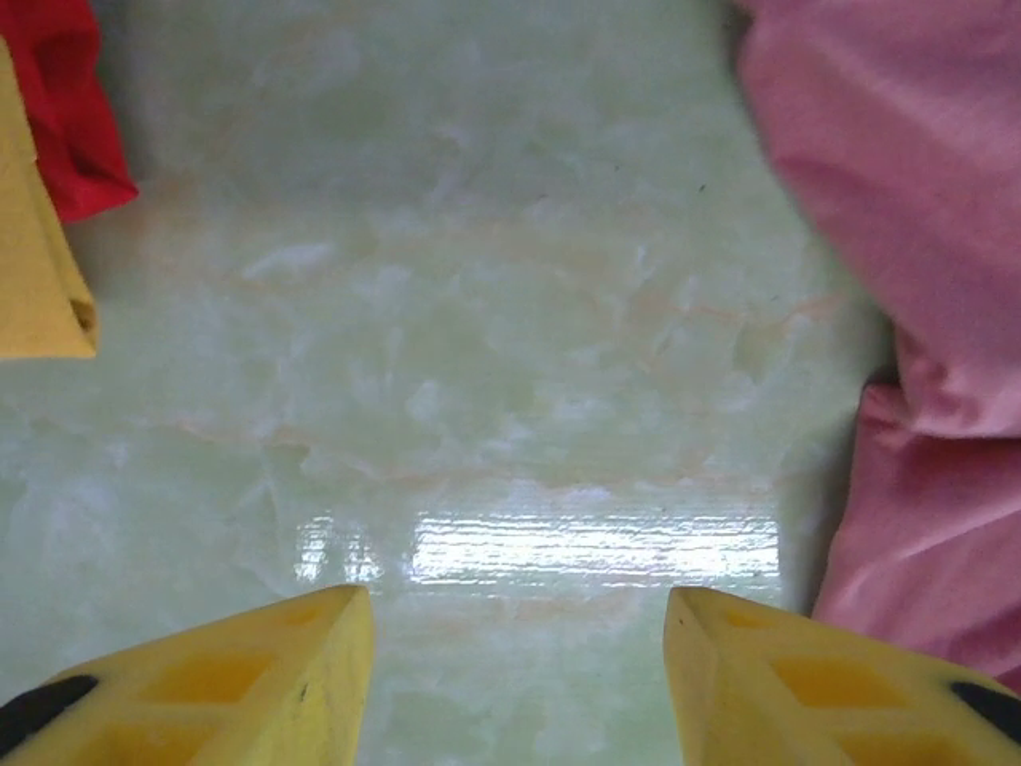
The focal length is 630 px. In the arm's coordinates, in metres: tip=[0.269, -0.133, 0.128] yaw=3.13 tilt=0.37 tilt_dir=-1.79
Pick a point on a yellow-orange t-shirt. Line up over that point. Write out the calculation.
Yellow-orange t-shirt: pixel (34, 272)
Going straight down, the gripper lands at: (493, 419)
Offset right in the image ~ -0.117 m
Offset up in the image ~ 0.048 m
Image right, in the arm's axes = (cos(yaw), sin(yaw)) = (cos(3.13), sin(3.13)) = (-1.000, 0.012)
Image up, in the arm's axes = (-sin(yaw), cos(yaw)) = (-0.012, -1.000)
Move = offset right * image right + offset up * image up = -0.117 * (-1.000, 0.012) + 0.048 * (-0.012, -1.000) = (0.116, -0.049) m
New position = tip + move = (0.269, -0.133) + (0.116, -0.049) = (0.385, -0.182) m
Length of the move = sqrt(0.116**2 + (-0.049)**2) = 0.126 m
Lined up before moving (within 0.02 m)? 0.126 >= 0.02, so no
